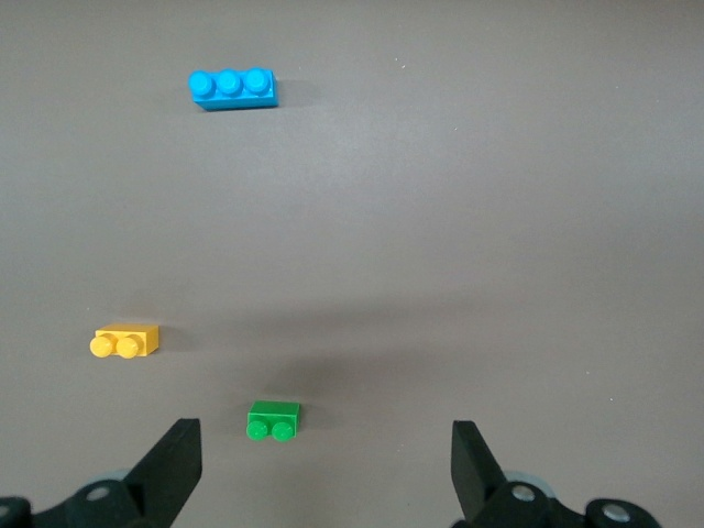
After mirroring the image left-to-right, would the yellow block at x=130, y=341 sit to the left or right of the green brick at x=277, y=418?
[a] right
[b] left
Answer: [a] right
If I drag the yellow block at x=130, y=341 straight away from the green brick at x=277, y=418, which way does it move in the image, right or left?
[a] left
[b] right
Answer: [a] left
